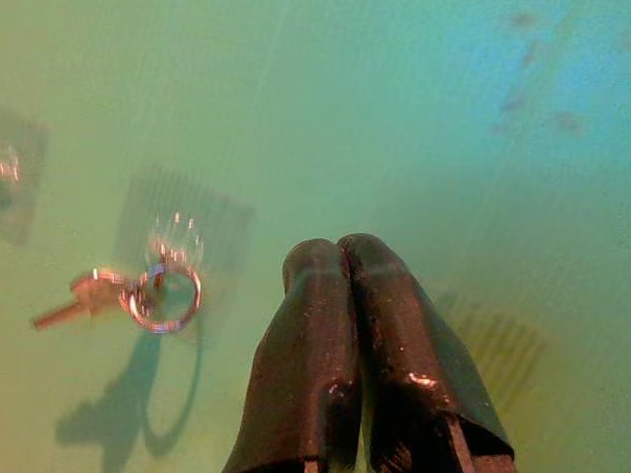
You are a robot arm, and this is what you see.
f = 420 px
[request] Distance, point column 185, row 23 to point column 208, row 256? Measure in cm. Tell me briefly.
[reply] Point column 185, row 23 and point column 208, row 256 are 7.3cm apart.
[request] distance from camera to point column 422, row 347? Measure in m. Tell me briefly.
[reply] The estimated depth of point column 422, row 347 from the camera is 0.063m.
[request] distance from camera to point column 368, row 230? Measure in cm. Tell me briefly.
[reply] Looking through the camera, point column 368, row 230 is about 11.4cm away.
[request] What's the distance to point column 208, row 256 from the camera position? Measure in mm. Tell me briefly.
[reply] Measured from the camera, point column 208, row 256 is 135mm away.
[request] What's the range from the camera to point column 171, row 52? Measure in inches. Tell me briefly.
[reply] Along the camera's viewing axis, point column 171, row 52 is 5.3in out.
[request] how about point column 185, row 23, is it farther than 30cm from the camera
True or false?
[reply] False.
